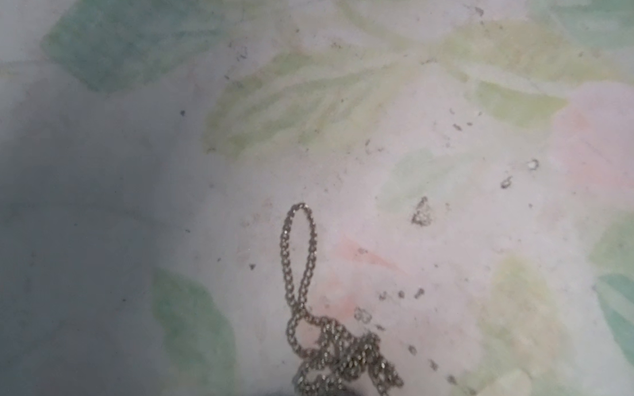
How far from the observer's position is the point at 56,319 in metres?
0.105

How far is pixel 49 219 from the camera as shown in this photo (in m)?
0.108

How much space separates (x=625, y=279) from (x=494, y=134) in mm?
46

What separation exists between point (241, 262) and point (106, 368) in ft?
0.141

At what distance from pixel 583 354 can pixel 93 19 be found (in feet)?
0.506

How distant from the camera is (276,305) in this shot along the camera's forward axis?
3.93 inches

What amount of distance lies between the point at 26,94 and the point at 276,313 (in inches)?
3.56

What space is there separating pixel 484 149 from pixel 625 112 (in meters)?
0.037

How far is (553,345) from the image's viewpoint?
3.67 inches

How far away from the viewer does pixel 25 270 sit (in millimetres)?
107

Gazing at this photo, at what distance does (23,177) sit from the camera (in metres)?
0.109

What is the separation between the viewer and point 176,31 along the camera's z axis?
0.357 feet

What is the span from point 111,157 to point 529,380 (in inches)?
4.77

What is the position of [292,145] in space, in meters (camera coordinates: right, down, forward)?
(-0.007, -0.013, 0.103)

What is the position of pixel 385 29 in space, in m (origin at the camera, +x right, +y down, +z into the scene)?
(0.019, -0.043, 0.104)

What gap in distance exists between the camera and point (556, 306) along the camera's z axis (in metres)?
0.094

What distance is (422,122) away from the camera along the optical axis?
0.101 m

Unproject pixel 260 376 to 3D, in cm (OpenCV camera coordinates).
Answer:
(-1.4, 4.2, 9.9)
